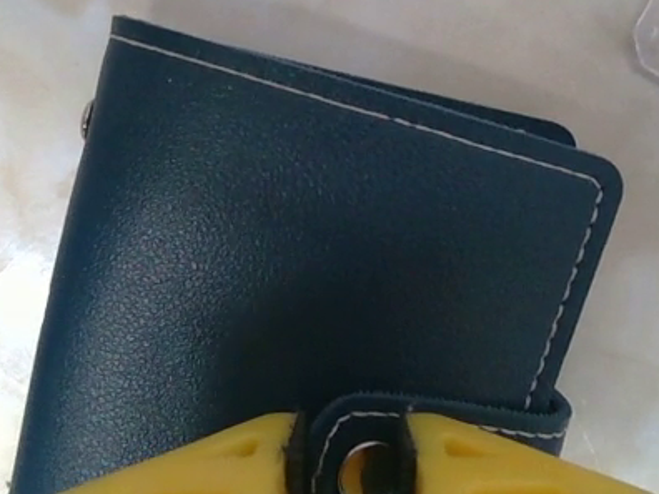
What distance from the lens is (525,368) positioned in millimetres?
93

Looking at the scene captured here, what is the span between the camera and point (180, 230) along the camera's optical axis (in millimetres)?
89

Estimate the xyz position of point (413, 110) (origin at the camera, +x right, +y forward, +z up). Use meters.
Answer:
(0.011, 0.086, 0.018)

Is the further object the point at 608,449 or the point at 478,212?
the point at 608,449

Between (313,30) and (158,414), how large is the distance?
6.3 cm

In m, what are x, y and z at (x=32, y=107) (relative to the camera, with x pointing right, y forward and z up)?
(-0.049, 0.107, 0.023)

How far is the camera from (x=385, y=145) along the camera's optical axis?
0.087m

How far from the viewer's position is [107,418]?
3.71 inches

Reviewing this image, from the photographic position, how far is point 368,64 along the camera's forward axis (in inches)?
4.13

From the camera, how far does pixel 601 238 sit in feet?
0.298

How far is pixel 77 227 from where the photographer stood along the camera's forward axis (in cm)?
9.1

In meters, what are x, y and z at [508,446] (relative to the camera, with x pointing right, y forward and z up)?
(0.021, 0.080, -0.024)

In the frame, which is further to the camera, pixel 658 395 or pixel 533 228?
pixel 658 395

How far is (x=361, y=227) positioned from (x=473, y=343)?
0.023 meters

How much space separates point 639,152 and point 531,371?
1.68 inches

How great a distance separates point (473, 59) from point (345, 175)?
34mm

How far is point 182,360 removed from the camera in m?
0.092

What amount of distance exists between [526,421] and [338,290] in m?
0.033

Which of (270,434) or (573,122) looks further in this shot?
(573,122)

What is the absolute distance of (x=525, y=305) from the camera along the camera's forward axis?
9.1 centimetres

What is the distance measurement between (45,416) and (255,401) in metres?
0.030
